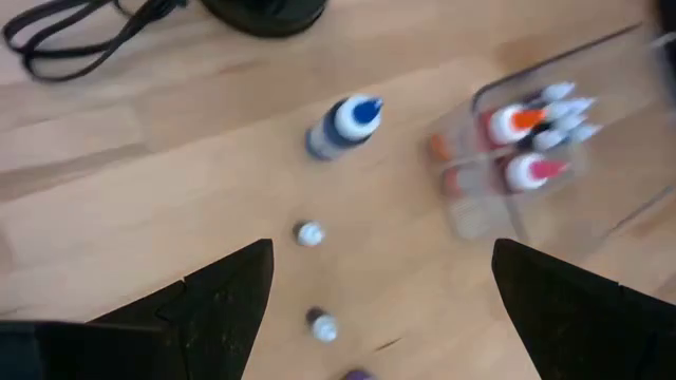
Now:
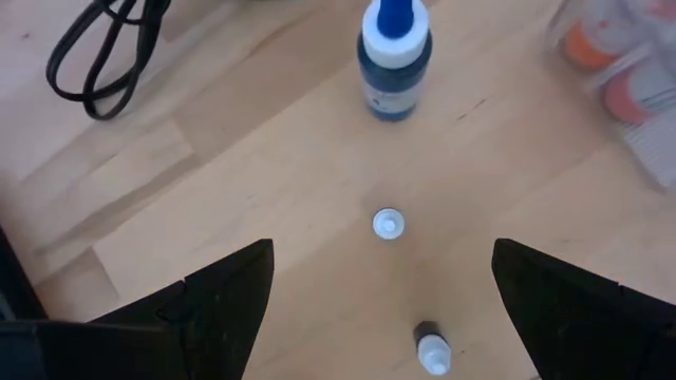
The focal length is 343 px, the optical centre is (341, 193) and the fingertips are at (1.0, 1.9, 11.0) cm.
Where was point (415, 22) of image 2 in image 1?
[374, 119]
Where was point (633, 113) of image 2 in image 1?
[455, 193]
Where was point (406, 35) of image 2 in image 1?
[366, 123]
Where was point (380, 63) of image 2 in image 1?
[343, 134]
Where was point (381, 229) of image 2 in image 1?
[311, 237]
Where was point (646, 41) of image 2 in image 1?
[470, 157]
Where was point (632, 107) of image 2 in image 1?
[455, 189]
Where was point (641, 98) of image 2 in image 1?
[460, 186]
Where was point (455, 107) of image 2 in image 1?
[362, 162]
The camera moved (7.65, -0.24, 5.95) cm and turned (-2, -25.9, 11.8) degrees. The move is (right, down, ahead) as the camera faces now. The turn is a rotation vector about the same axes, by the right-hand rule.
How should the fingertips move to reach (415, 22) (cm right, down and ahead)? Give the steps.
Match in image 1: (374, 119)
Lens distortion: small
Without the rotation = (374, 119) rotated by (2, 25.9, -11.8) degrees = (529, 70)
Parallax in x = 529 - 415 = 114 px
Pixels from centre = 529 - 341 = 188 px
Depth = (focal length · move right - pixels from centre · move ahead) / parallax = (343 · 7.65 - 188 · 5.95) / 114 = (2623.95 - 1118.6) / 114 = 1505.35 / 114 = 13.2 cm
Right of the camera = (x - centre x) · depth / focal length = (415 - 341) · 13.2 / 343 = 2.8 cm
Down from the camera = (y - centre y) · depth / focal length = (22 - 193) · 13.2 / 343 = -6.6 cm
From the fingertips = (right, down, depth) - fingertips = (2.8, -6.6, 13.2) - (1.0, 1.9, 11.0) = (1.8, -8.5, 2.2) cm
If I closed now, would that point be between the fingertips? no
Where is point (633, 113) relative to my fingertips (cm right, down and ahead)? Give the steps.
Match in image 1: (455, 193)
Lens distortion: small, but there's too little parallax to triangulate reliably
Depth by eye ≈ 20.3 cm
Right of the camera ≈ 17.5 cm
Down from the camera ≈ -4.8 cm
From the fingertips = (right, down, depth) - fingertips = (17.5, -4.8, 20.3) - (1.0, 1.9, 11.0) = (16.5, -6.7, 9.3) cm
If I closed now, would that point be between the fingertips? no
